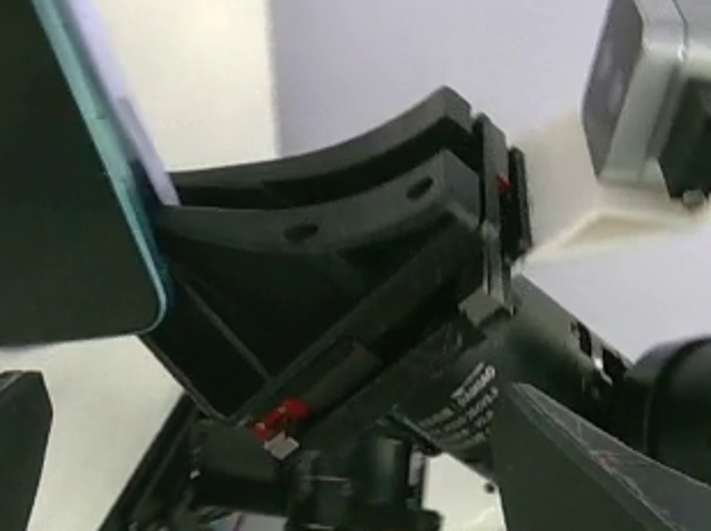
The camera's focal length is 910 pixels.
Q1. Estimate the distance from the camera to the point at 238,440. Measure in metres.
A1. About 0.538 m

Q2. Out of the point at 12,470 and the point at 127,24, which one is the farther away?
A2. The point at 127,24

Q3. Give me the depth of the point at 569,385. Measure in metres.
A3. About 0.260 m

Q4. please estimate depth for the point at 226,150
Measure in metres.
A4. About 0.601 m

